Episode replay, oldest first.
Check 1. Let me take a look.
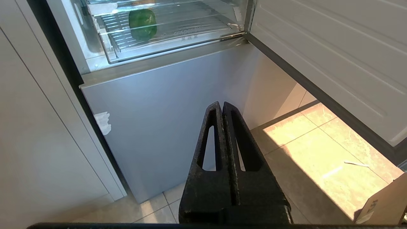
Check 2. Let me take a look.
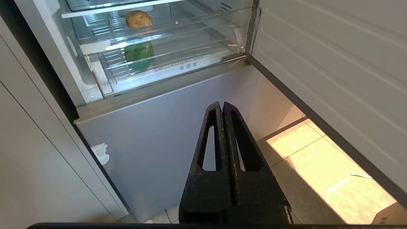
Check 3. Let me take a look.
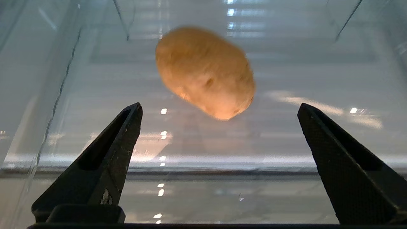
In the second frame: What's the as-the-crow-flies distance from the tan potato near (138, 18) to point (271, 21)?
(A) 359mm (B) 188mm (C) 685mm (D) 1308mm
(A) 359mm
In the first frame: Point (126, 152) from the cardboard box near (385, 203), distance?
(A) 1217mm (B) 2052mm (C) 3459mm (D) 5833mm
(A) 1217mm
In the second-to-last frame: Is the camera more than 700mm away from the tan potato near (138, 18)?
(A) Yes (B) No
(B) No
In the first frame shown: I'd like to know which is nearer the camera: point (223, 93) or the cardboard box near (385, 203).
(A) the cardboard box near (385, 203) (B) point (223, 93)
(B) point (223, 93)
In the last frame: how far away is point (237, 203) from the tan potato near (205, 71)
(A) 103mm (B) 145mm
(B) 145mm
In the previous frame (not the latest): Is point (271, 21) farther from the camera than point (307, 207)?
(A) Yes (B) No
(B) No
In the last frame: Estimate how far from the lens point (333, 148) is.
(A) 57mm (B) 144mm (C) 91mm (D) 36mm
(C) 91mm
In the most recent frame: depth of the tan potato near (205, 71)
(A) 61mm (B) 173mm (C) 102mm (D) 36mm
(B) 173mm
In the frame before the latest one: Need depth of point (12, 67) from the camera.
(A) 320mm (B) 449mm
(B) 449mm
